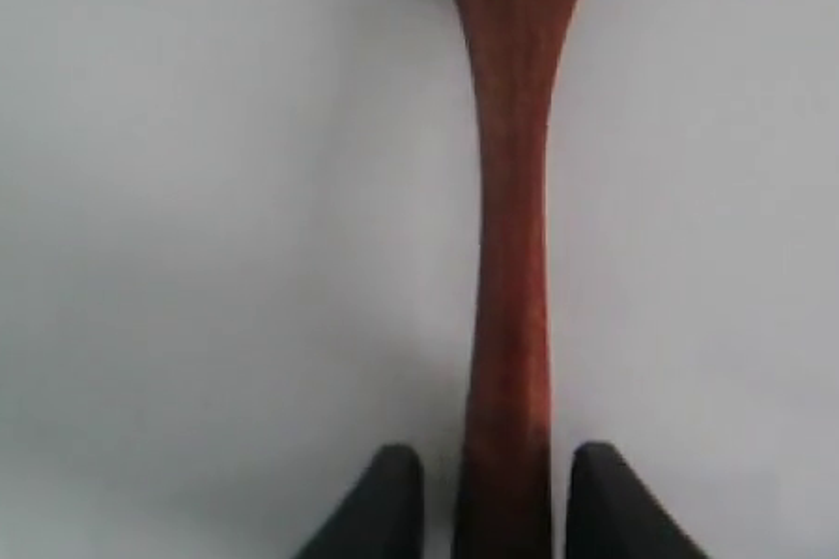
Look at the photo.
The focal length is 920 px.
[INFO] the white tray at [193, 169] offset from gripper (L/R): 4.3 cm to the left
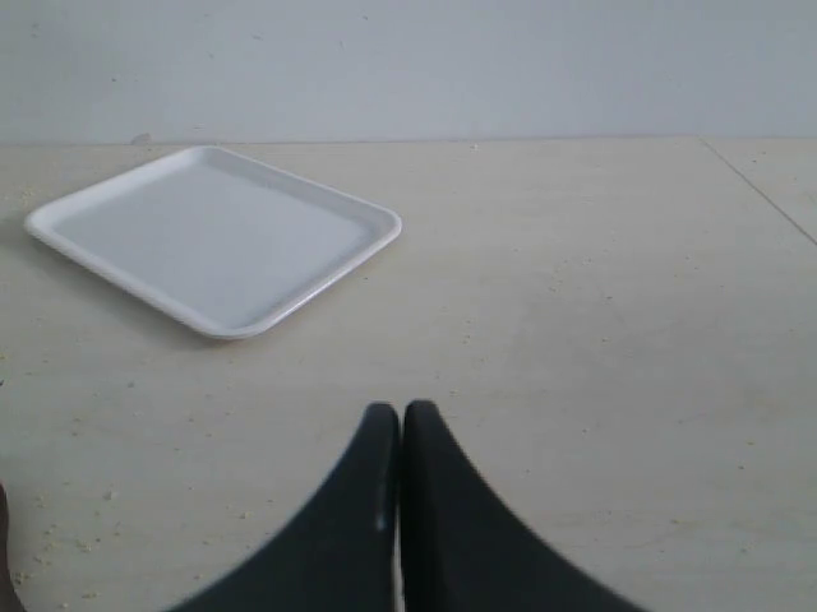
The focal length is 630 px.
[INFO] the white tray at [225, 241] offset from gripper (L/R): 13.8 cm to the left
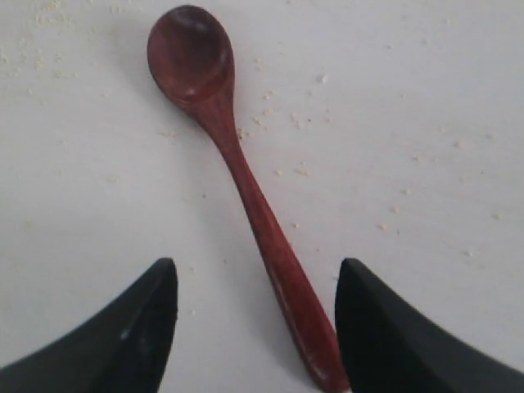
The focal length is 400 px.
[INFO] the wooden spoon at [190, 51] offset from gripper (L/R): 3.2 cm to the left
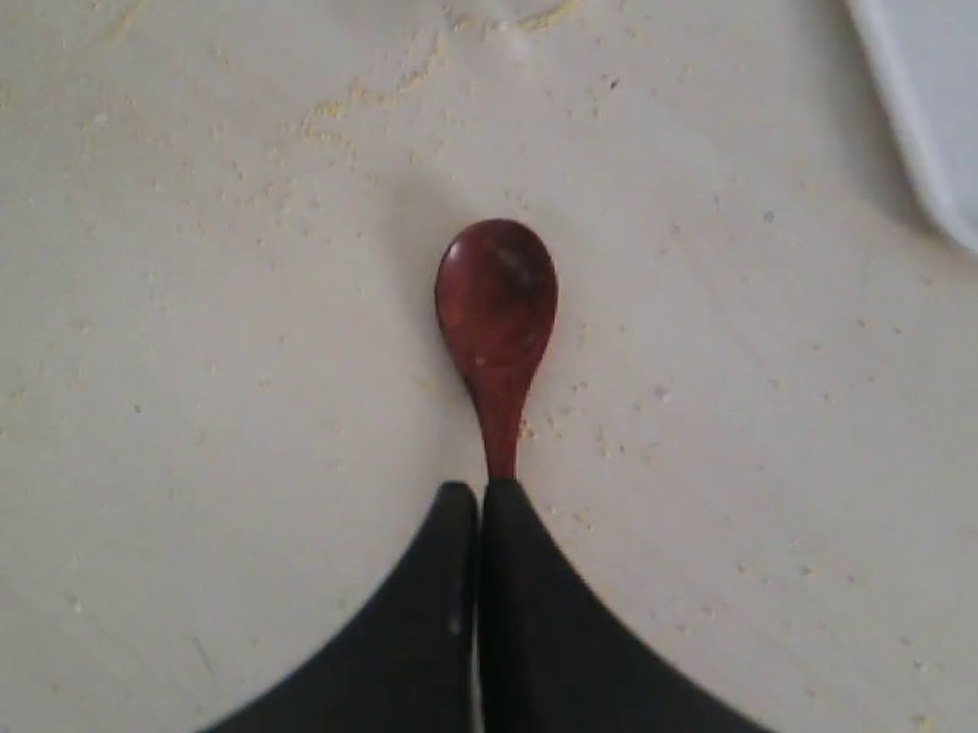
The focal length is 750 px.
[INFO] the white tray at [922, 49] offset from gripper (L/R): 17.7 cm to the right
